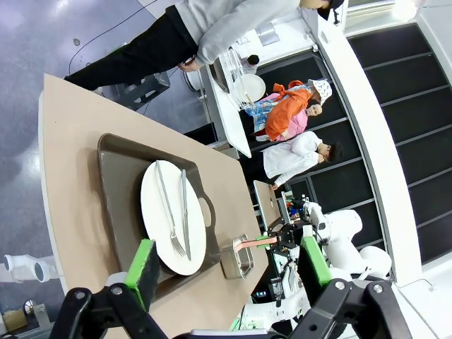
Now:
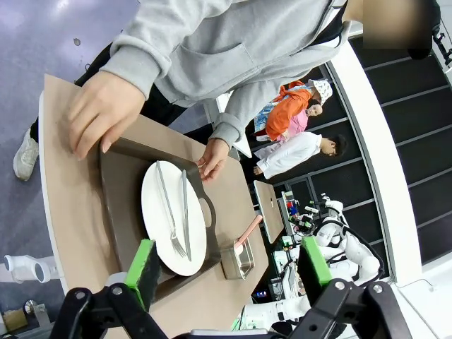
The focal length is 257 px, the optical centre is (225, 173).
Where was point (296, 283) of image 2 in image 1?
[296, 283]
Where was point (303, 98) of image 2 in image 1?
[303, 98]
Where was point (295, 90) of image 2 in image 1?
[295, 90]
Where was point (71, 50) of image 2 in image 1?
[71, 50]
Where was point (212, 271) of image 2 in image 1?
[211, 271]
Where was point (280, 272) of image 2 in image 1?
[279, 272]
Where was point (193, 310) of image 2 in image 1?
[192, 310]
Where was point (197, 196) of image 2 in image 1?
[196, 196]
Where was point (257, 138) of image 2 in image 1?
[256, 138]
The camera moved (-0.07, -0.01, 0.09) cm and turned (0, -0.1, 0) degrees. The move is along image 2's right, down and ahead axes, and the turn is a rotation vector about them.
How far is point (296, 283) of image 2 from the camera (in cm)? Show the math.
Match in image 1: (296, 283)
Lens distortion: too large to triangulate
Estimated depth ≈ 258.8 cm
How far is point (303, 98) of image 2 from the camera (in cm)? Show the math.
Match in image 1: (303, 98)
Lens distortion: too large to triangulate
Estimated depth ≈ 205.4 cm
